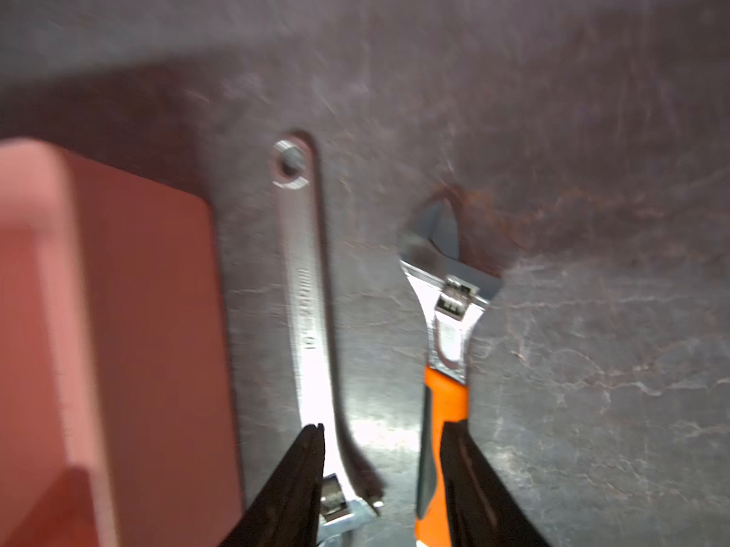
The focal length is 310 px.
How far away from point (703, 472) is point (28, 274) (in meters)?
0.399

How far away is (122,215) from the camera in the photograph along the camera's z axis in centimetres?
13.8

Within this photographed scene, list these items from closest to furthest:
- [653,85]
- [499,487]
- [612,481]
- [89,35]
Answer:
1. [499,487]
2. [653,85]
3. [612,481]
4. [89,35]

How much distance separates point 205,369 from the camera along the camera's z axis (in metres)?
0.183

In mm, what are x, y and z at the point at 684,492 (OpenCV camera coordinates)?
(164, 105, 151)

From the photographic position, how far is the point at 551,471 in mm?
165

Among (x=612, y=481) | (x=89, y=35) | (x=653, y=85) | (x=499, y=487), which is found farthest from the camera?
(x=89, y=35)

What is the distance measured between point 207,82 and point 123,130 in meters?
0.068

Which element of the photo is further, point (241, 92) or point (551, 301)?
point (241, 92)

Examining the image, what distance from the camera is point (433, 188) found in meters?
0.165

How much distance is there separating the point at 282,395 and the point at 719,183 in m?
0.254

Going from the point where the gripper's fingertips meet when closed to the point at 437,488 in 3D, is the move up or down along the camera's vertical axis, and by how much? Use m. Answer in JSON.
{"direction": "down", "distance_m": 0.059}

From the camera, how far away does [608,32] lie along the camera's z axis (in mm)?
140

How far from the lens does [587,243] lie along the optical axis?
0.151 m

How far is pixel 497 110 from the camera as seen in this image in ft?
0.507

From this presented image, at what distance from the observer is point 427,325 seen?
17.2 cm

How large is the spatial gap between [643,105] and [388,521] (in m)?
0.254

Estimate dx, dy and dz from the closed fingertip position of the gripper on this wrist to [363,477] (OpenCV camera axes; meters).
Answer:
(-0.005, 0.068, 0.095)

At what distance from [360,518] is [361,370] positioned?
0.280 feet

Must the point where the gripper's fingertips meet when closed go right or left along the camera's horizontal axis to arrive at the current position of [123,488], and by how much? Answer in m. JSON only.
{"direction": "left", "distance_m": 0.103}

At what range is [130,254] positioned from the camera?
14.1 cm

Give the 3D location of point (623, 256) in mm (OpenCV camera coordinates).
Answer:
(130, -8, 147)

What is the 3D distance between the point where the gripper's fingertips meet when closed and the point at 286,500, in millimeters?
35

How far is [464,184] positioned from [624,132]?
78 millimetres

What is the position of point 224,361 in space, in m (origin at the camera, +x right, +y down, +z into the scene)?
(-0.089, 0.052, 0.201)

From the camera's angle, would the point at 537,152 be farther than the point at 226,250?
No

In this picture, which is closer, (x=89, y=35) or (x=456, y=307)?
(x=456, y=307)
